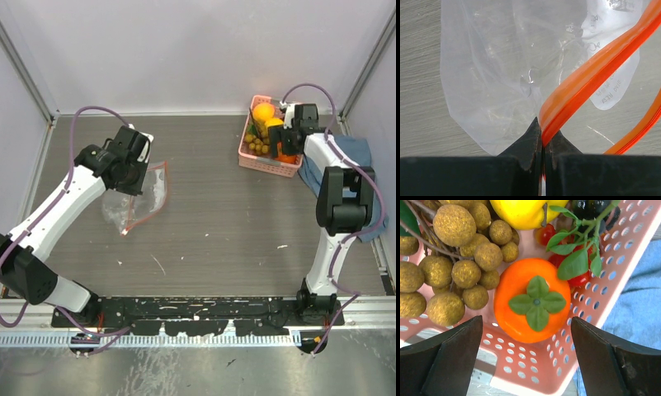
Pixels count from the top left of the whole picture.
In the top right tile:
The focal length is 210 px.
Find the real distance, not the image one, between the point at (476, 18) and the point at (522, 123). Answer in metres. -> 0.17m
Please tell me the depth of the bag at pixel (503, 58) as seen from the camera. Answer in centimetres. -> 32cm
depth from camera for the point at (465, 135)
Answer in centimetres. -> 39cm
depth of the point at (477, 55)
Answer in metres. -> 0.32m
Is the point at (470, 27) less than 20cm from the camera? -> No
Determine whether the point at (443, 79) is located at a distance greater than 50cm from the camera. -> No
